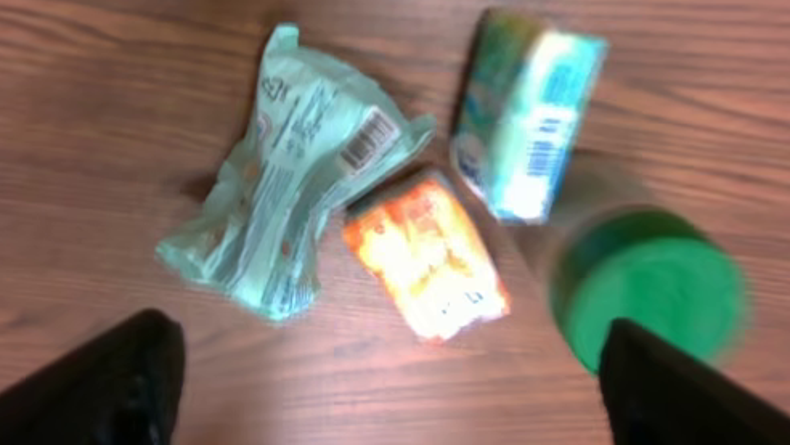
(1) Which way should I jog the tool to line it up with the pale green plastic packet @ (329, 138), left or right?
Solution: Left
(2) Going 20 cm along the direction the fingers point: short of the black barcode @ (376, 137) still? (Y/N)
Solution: N
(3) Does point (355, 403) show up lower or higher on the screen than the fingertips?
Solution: Lower
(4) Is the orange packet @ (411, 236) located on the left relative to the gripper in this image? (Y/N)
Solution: N
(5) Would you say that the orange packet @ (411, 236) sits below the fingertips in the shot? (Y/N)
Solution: N
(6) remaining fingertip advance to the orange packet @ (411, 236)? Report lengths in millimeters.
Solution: 125 mm
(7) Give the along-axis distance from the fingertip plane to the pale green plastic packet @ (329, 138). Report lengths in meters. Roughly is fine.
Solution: 0.13 m
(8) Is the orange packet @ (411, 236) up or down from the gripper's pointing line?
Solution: Down
